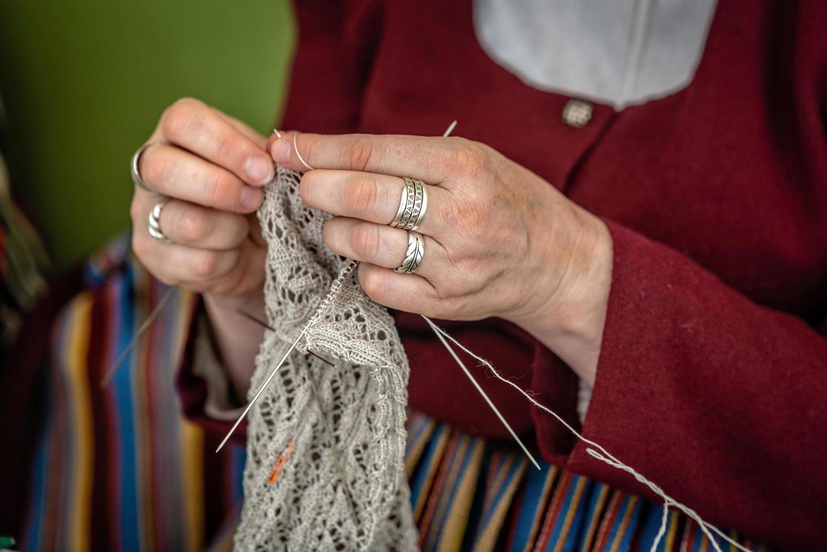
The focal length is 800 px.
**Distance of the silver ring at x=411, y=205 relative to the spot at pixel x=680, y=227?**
approximately 17.2 cm

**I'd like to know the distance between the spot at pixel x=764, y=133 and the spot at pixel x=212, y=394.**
approximately 33.4 cm

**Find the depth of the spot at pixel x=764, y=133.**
approximately 40.6 cm

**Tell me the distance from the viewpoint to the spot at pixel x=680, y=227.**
approximately 41.4 cm

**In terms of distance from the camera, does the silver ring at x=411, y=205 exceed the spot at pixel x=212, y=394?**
no

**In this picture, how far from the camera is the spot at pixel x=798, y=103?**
approximately 39.4 cm

